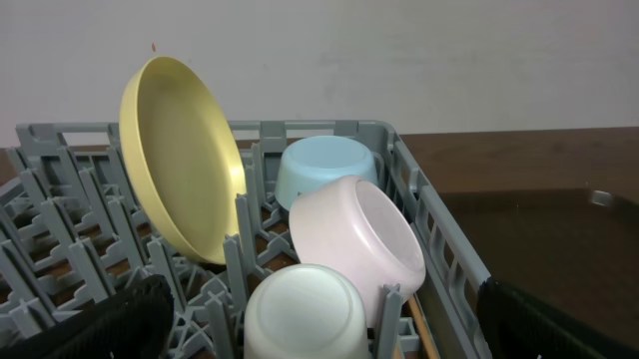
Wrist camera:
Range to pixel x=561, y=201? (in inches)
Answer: 17.0 inches.
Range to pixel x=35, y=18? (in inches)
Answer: 19.0 inches.
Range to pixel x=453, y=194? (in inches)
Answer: 17.3 inches.
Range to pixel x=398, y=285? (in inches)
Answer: 7.9 inches.
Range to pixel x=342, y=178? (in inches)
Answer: 9.9 inches.
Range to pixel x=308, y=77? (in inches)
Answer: 22.2 inches.
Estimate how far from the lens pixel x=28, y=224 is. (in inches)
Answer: 14.6 inches.
